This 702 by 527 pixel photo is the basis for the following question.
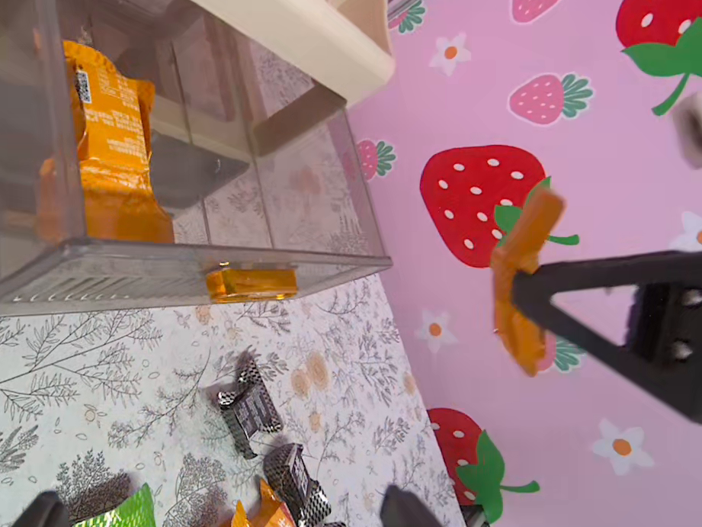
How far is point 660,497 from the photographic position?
738 millimetres

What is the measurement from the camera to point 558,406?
2.563ft

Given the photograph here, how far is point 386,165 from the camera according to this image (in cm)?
86.7

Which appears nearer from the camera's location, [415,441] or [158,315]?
[158,315]

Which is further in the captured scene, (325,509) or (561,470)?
(561,470)

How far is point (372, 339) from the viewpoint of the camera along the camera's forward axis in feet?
2.228

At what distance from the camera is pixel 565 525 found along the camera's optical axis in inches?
30.79

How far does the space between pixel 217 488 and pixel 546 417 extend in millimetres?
528

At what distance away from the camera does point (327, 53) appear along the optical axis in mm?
235

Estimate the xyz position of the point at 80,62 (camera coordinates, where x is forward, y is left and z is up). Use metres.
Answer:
(0.178, 0.106, 0.074)

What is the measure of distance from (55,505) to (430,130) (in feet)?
2.646

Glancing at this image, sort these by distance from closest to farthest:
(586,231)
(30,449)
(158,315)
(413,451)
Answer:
1. (30,449)
2. (158,315)
3. (413,451)
4. (586,231)

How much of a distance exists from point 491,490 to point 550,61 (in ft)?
1.863

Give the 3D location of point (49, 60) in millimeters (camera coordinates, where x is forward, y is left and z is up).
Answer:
(125, 84, 53)

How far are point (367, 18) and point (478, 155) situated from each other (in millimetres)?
568

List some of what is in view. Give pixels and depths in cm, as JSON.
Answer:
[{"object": "shiny amber-gold handle", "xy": [249, 286], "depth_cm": 21.2}]

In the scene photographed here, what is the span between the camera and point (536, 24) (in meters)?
0.771

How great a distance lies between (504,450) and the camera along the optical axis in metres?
0.810
